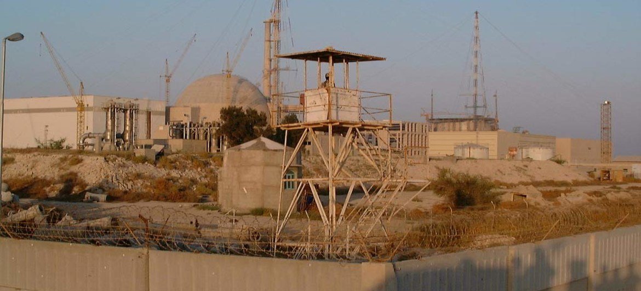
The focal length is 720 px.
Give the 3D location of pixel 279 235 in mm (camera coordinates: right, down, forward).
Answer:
(-908, 2006, 16000)

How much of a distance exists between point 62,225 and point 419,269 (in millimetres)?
9730

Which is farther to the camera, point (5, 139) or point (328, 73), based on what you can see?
point (5, 139)

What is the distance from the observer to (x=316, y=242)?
1301 cm

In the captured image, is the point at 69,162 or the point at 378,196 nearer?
the point at 378,196

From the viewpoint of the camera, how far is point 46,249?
47.4ft

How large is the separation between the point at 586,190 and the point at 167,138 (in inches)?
1569

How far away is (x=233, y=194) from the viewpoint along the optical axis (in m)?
33.2

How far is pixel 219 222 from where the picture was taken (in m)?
23.5

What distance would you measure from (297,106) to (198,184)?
941 inches

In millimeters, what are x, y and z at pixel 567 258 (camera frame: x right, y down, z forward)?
(5515, 2528, 16062)

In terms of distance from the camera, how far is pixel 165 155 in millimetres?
52438

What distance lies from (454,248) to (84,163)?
120ft

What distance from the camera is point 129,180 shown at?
44469 mm

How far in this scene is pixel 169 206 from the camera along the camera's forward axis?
35.0 metres

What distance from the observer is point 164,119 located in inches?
2977

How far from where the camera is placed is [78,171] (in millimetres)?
44938

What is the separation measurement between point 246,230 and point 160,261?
5248mm

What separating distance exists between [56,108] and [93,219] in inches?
2023

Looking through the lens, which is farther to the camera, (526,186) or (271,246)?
(526,186)

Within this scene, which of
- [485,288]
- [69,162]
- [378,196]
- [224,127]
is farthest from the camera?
[224,127]

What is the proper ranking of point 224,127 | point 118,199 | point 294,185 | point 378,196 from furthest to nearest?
point 224,127 → point 118,199 → point 294,185 → point 378,196

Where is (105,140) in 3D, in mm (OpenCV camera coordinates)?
(-19202, -465, 64188)
